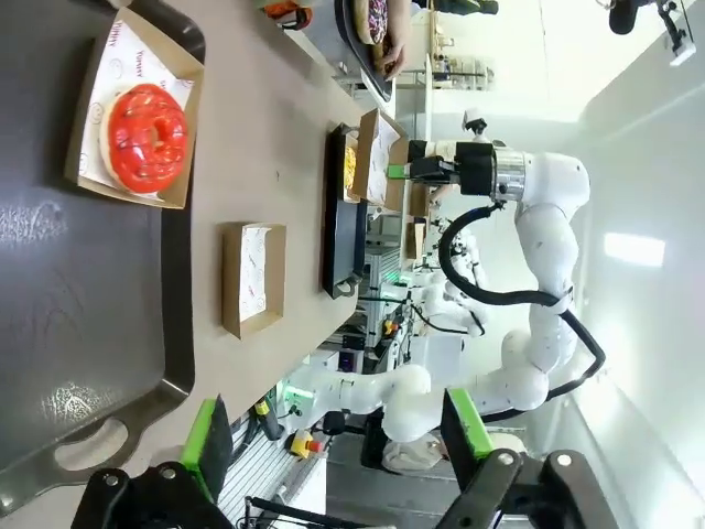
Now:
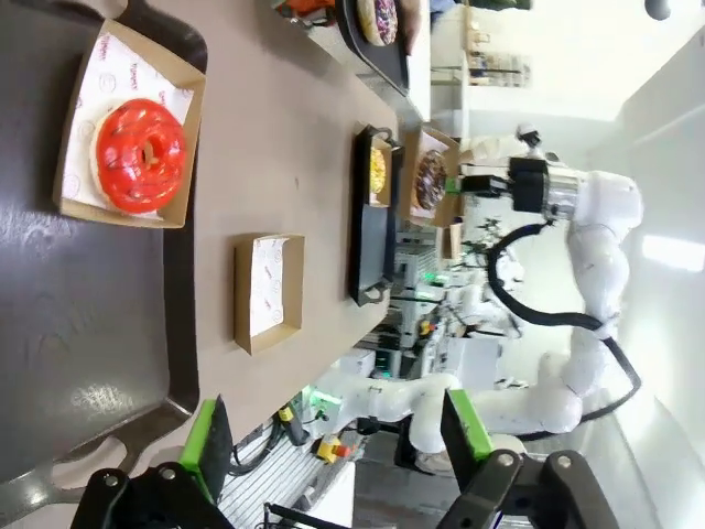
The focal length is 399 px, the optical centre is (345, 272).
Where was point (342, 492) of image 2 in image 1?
[315, 488]
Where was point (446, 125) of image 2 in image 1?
[409, 128]
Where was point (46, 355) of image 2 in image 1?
[52, 332]
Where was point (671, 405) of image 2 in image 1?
[634, 396]
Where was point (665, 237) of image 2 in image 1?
[627, 235]
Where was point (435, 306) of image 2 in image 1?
[398, 306]
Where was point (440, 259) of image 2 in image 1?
[403, 259]
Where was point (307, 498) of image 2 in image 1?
[281, 497]
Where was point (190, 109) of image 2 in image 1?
[189, 98]
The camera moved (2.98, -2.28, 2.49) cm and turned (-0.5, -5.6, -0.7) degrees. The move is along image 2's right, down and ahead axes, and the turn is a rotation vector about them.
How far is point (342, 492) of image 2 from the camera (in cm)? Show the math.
Match in image 1: (315, 488)
Lens distortion: too large to triangulate
Depth by eye ≈ 123.9 cm
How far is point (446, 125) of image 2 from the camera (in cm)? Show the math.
Match in image 1: (409, 128)
Lens distortion: too large to triangulate
Depth by eye ≈ 412.6 cm
